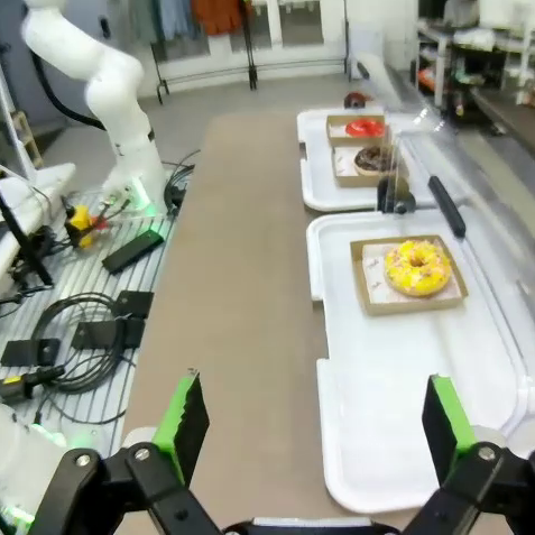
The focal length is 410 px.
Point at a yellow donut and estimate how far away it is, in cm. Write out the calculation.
Location: (418, 268)
Endpoints: (386, 268), (451, 268)
Size in the image = 451 − 386 = 65 px
Real size ≈ 9.4 cm
Depth = focal length × real size / size in the image = 410 × 9.4 / 65 = 59.3 cm
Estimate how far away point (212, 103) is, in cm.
345.4
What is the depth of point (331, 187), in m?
0.76
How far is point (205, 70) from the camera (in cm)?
365.9
